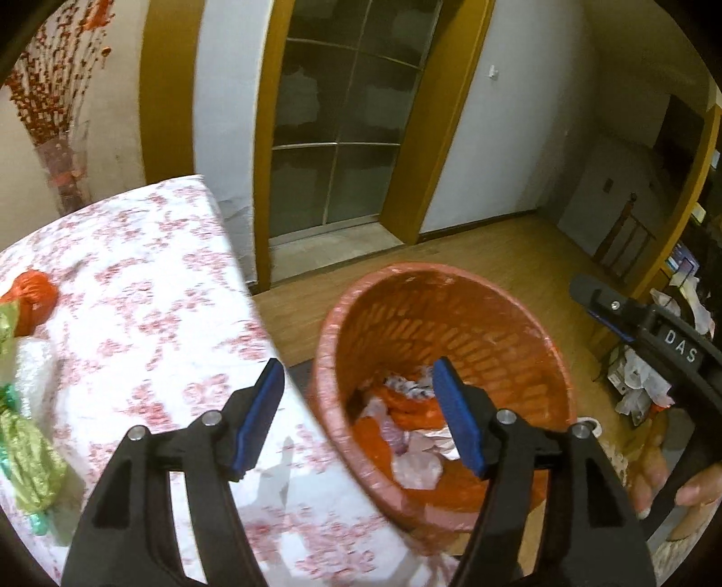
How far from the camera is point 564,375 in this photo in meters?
0.24

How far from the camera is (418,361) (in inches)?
15.67

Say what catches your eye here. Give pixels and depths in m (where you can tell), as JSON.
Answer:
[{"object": "white spotted wrapper", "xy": [408, 384], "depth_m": 0.359}, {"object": "small orange wad", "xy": [34, 295]}, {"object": "round orange plastic lattice bin", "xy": [455, 311], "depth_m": 0.342}, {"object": "green crinkly wrapper", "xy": [29, 456]}, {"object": "crumpled orange plastic bag", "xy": [408, 406], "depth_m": 0.357}, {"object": "floral tablecloth table", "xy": [149, 280], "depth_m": 0.206}]

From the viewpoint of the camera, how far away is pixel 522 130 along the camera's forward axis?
61.54 inches

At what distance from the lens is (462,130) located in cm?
124.5

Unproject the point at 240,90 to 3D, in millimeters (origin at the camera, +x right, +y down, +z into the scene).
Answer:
(-337, -582, 576)

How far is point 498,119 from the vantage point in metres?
1.34

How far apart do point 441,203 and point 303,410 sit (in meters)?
1.68

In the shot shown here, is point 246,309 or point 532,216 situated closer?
point 246,309

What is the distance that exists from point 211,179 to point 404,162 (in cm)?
110.3

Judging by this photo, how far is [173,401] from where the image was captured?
0.470 ft

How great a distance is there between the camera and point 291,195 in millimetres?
1285

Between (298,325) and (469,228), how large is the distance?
163.8 centimetres

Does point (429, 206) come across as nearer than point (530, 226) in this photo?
Yes

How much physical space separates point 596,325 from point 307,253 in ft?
7.46

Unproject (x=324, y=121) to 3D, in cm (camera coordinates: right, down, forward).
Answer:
(-15.9, -79.9, 108.9)

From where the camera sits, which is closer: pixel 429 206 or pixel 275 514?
pixel 275 514

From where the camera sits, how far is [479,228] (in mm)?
2185
